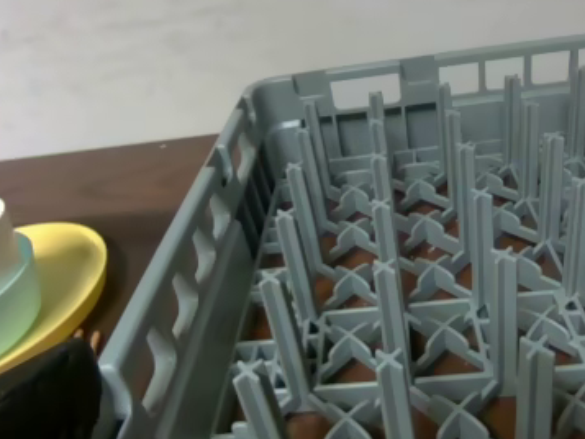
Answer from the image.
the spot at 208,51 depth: 0.588 meters.
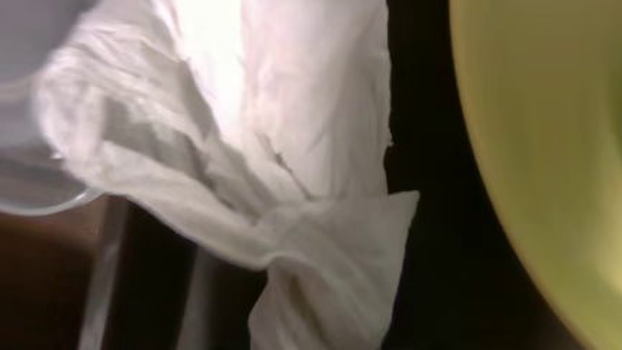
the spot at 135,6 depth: 0.087 meters.
